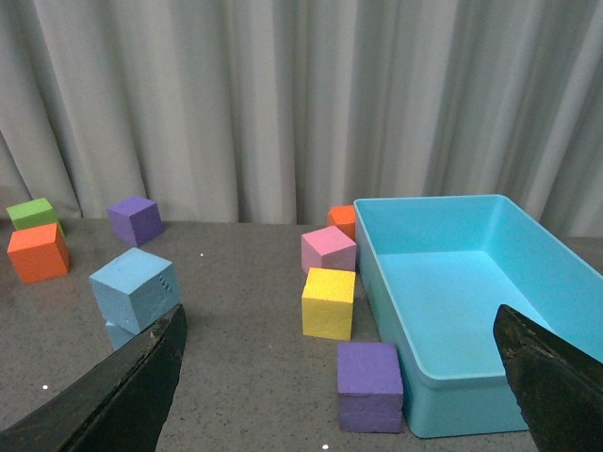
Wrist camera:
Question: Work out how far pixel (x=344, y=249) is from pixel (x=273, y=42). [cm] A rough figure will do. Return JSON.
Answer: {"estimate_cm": 32}

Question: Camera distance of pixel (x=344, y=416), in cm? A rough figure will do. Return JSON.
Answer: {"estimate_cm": 35}

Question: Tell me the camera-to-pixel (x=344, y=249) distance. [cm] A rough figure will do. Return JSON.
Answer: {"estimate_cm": 52}

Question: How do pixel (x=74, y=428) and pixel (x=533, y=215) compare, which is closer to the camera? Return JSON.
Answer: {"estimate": "pixel (x=74, y=428)"}

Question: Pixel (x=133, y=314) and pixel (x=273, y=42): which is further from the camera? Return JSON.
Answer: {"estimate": "pixel (x=273, y=42)"}

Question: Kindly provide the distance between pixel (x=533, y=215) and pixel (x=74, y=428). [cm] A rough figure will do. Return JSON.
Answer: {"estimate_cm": 77}

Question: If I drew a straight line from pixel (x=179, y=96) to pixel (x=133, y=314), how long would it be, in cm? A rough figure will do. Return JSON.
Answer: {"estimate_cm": 37}

